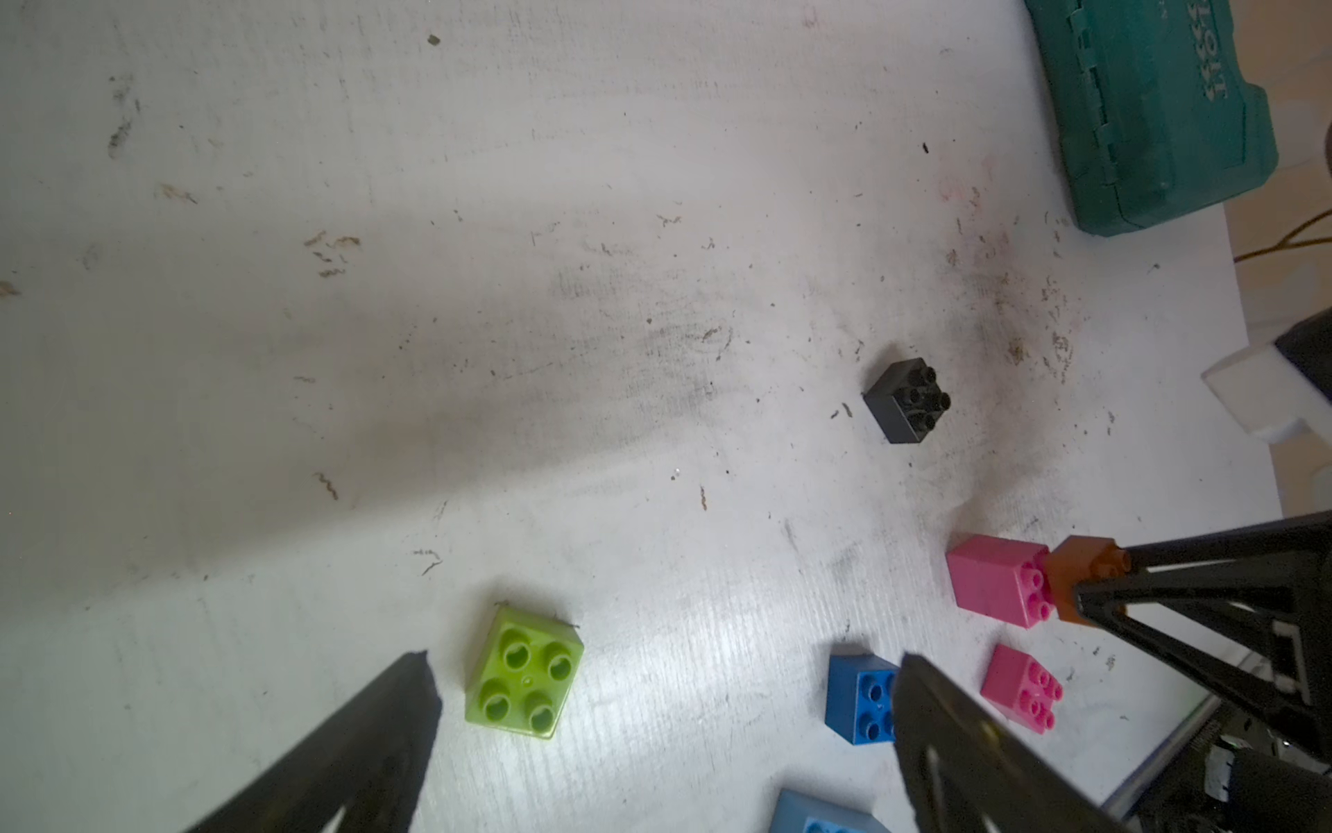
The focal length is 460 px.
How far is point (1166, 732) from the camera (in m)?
0.352
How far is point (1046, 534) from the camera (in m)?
0.310
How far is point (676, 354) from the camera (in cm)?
21.4
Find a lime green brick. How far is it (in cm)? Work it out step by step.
Position in the image: (524, 670)
Endpoints: (478, 658), (568, 691)
Size in the image = √((568 − 478)² + (691 − 658)²) = 96 px
Real size ≈ 3.3 cm
Depth = focal length × real size ÷ size in the image = 460 × 3.3 ÷ 96 = 15.8 cm
